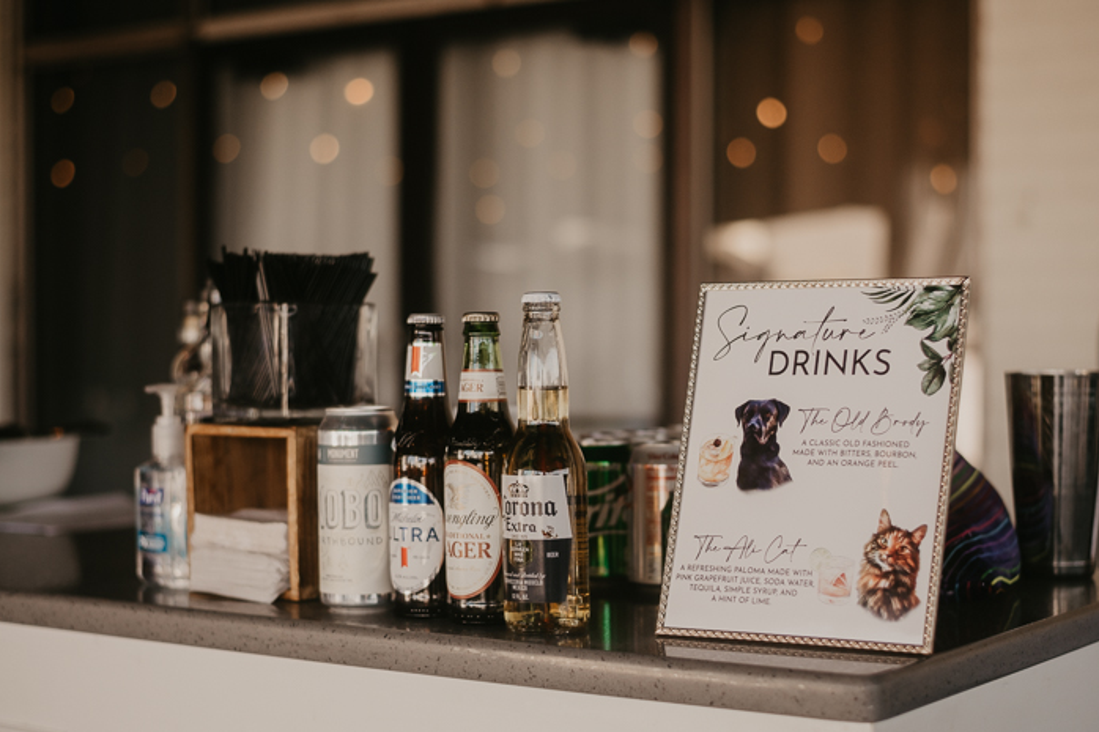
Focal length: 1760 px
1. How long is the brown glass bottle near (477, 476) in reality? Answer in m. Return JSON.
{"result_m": 0.23}
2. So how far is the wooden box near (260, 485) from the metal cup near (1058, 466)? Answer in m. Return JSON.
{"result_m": 0.67}
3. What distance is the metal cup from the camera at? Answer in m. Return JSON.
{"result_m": 1.44}
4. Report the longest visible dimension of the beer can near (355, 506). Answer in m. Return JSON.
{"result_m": 0.15}
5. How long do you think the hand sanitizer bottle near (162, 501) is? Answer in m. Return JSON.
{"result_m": 0.17}
